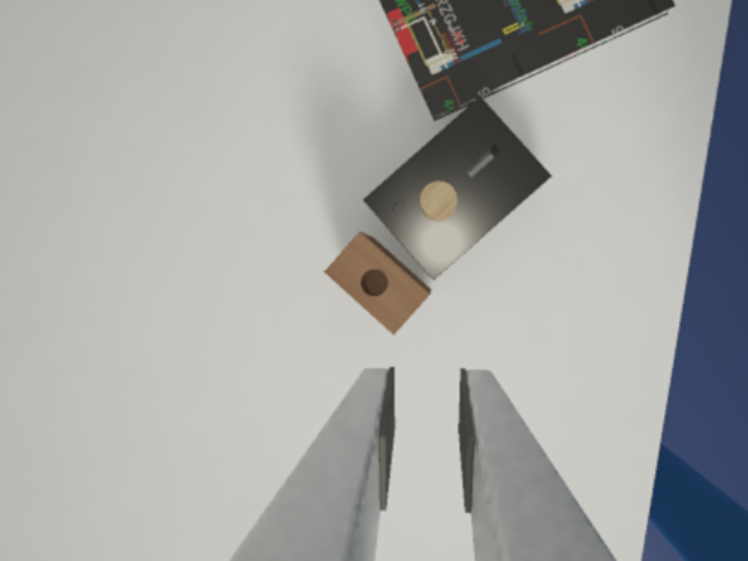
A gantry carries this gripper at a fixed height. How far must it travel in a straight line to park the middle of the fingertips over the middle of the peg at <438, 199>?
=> 6.9 cm
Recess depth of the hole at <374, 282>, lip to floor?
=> 2.3 cm
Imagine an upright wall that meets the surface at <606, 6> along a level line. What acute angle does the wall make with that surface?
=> 90 degrees
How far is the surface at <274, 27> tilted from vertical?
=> 90 degrees
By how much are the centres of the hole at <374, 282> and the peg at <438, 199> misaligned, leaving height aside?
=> 6.9 cm
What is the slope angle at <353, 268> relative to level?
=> 1 degree
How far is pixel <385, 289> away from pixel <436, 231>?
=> 5.7 cm
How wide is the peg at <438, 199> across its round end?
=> 2.5 cm
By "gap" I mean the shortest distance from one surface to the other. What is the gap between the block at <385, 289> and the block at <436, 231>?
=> 0.7 cm
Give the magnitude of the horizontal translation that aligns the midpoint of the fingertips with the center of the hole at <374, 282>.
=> 4.0 cm
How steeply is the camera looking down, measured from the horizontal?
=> 83 degrees
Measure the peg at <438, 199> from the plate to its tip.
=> 2.7 cm
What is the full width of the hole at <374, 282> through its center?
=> 1.8 cm
